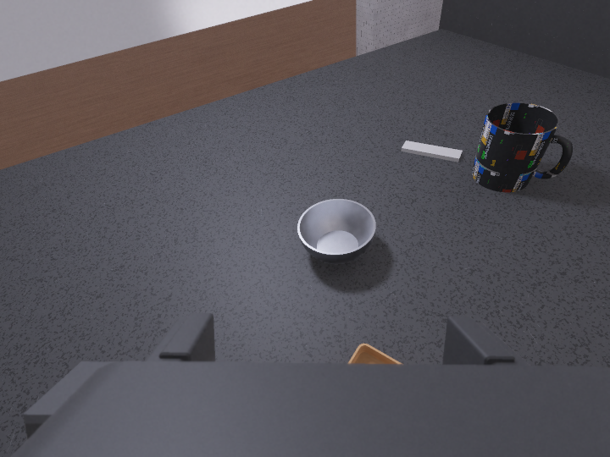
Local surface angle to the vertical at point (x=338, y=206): 11 deg
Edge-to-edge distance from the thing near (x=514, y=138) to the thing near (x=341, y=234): 7.2 inches
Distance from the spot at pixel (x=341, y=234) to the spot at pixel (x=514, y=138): 9.4 inches
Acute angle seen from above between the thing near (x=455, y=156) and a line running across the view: 29 deg
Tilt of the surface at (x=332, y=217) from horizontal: 61 deg
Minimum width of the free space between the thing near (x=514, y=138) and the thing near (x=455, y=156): 1.0 inches
